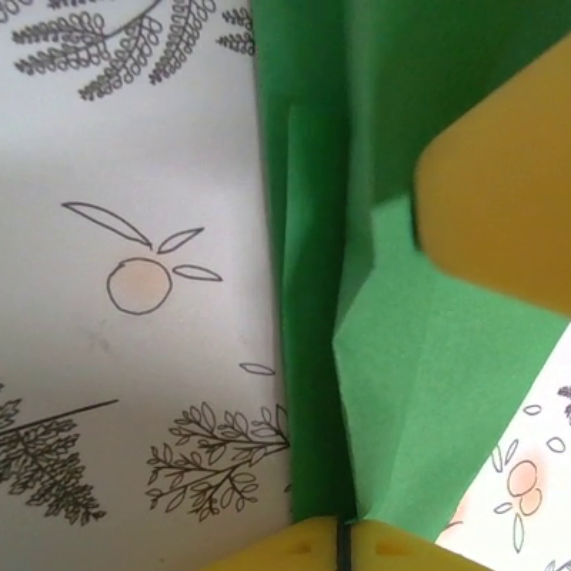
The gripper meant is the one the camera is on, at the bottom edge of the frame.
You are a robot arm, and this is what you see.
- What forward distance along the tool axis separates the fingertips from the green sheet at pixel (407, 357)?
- 0.009 metres
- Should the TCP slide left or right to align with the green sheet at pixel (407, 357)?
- Right
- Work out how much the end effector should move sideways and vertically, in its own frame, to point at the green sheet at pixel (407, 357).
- 0.010 metres right, then 0.031 metres up
